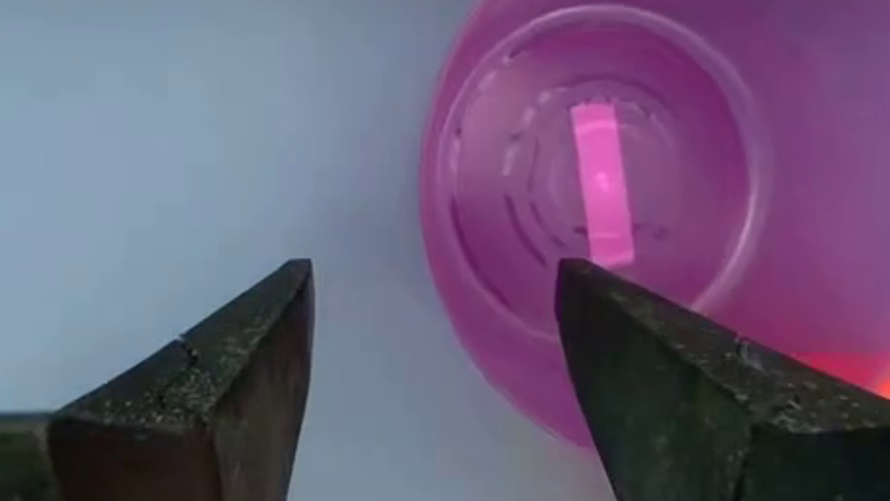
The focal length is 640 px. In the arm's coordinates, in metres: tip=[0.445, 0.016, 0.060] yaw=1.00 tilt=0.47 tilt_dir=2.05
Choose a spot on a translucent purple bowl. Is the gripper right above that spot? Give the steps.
Translucent purple bowl: at (687, 173)
Spot straight below the gripper: (363, 263)
Error right in the picture ≈ 0.091 m
Error up in the picture ≈ 0.024 m
Picture right, in the arm's axes = (cos(yaw), sin(yaw)) = (cos(1.00), sin(1.00)) = (0.540, 0.841)
Picture up, in the arm's axes = (-sin(yaw), cos(yaw)) = (-0.841, 0.540)
Move = error right * picture right + error up * picture up = 0.091 * (0.540, 0.841) + 0.024 * (-0.841, 0.540) = (0.029, 0.089) m
Target = tip + move = (0.445, 0.016) + (0.029, 0.089) = (0.474, 0.105) m
Length of the move = sqrt(0.029^2 + 0.089^2) = 0.094 m
Lined up (within 0.02 m)? 0.094 >= 0.02, so no
